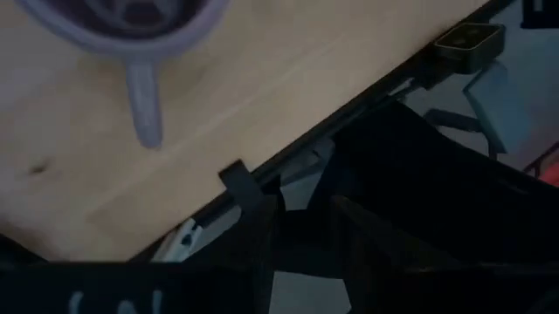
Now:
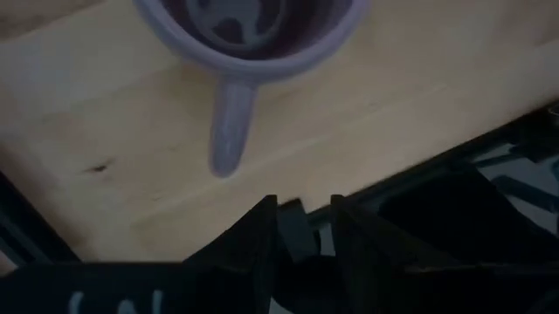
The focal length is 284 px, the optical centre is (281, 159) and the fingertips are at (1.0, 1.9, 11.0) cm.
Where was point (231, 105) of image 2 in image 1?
[137, 83]
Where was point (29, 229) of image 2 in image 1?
out of view
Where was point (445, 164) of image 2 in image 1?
[365, 103]
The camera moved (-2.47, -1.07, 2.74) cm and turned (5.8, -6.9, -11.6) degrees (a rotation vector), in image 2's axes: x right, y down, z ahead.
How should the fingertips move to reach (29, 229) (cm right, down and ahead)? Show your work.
In image 1: out of view, so can't triangulate
Estimated depth ~ 19.7 cm
Right of the camera ~ -17.7 cm
Down from the camera ~ 5.0 cm
Offset = (right, down, depth) - fingertips = (-17.7, 5.0, 19.7) - (1.0, 1.9, 11.0) = (-18.7, 3.1, 8.7) cm
Between the fingers? no
